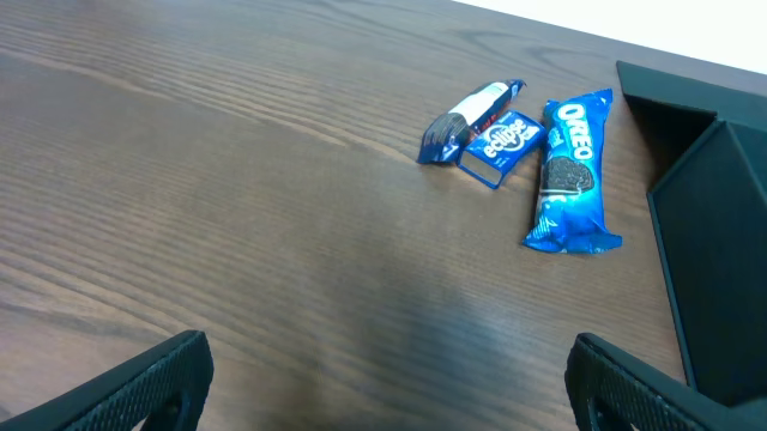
The lateral shift required before the jaws line up with the blue Eclipse pack at (515, 133) is 106 mm to the right.
Counting only the direction the gripper points, the blue Eclipse pack at (515, 133) is ahead of the jaw tips by 244 mm.
